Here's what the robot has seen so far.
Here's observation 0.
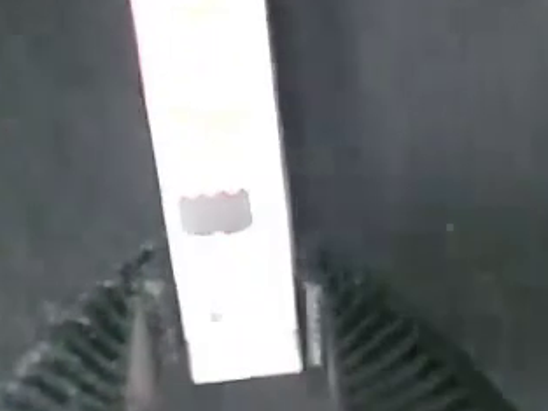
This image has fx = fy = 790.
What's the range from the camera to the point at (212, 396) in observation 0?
15.3cm
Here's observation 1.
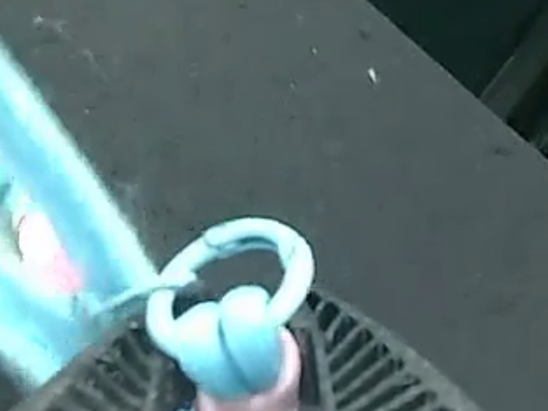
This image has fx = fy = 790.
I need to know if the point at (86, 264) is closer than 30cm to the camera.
Yes
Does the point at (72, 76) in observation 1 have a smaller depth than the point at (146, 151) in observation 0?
No
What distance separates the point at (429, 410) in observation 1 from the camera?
9.8cm
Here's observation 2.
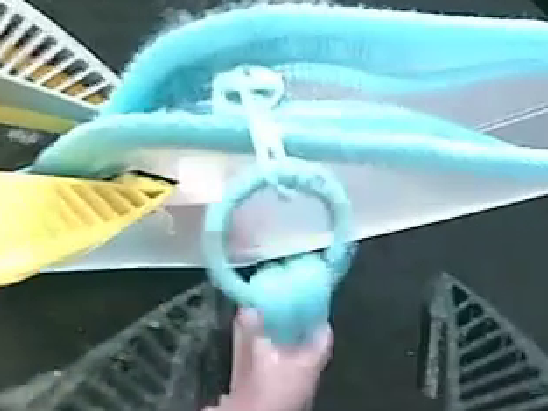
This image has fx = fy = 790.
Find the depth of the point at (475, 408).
10.0cm
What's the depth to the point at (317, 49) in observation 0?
12.8cm
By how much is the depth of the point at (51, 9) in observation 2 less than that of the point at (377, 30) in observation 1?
10.8cm
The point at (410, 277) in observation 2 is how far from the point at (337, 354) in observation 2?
5.3cm
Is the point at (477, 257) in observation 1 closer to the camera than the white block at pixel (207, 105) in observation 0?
No
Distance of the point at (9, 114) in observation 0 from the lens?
13.4cm
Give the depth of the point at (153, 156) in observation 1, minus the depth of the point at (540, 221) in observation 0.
23.4cm
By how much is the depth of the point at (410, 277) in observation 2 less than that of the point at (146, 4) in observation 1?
6.7cm
